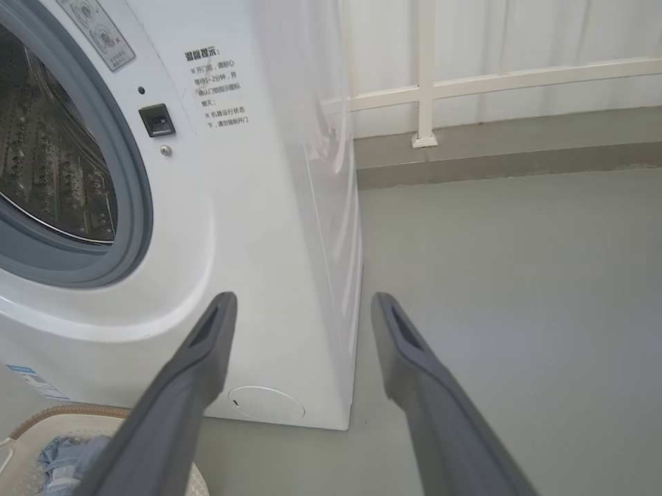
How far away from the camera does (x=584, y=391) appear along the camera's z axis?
484 mm

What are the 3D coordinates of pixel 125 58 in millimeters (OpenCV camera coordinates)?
(-131, -121, 197)

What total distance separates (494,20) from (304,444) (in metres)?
1.04

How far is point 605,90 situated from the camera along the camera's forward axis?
1.00m

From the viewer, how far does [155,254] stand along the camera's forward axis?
30.8 cm

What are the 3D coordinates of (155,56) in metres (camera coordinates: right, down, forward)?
(-0.108, -0.119, 0.194)

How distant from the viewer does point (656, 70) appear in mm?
838

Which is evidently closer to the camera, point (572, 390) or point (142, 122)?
point (142, 122)

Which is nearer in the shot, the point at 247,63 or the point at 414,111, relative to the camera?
the point at 247,63

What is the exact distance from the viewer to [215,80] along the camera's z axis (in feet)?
0.61

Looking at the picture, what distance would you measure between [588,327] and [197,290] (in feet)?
1.95

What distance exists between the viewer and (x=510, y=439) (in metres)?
0.45

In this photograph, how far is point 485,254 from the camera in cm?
73.6

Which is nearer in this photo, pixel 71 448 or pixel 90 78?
pixel 90 78

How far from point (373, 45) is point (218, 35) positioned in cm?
85.0

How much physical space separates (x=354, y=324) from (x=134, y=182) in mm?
367

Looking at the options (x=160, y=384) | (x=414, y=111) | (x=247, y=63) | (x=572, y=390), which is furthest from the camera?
(x=414, y=111)

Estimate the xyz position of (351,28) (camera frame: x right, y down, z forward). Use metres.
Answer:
(0.050, -0.553, 0.847)

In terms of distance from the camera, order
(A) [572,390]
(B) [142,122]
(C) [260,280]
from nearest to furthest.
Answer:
(B) [142,122] < (C) [260,280] < (A) [572,390]

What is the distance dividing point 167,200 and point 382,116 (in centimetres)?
88.1

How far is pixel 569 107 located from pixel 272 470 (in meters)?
1.21

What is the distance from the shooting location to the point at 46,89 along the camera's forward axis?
498 millimetres

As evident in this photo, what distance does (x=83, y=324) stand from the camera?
39.3 centimetres
